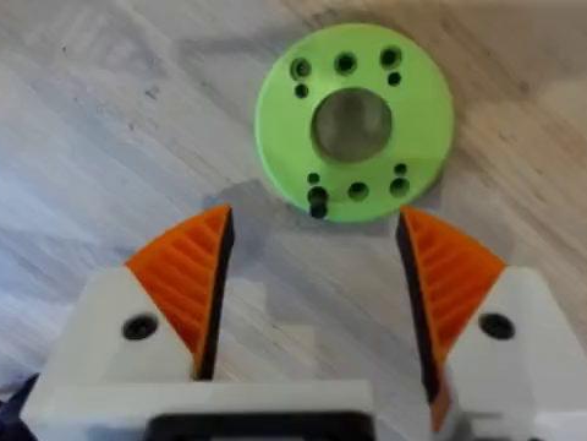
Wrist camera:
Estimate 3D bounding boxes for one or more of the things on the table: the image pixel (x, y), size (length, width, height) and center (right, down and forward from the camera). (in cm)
green round plastic disc: [355, 123], [8.6, 8.6, 2.1], [2.8, -4.4, 20.9] cm

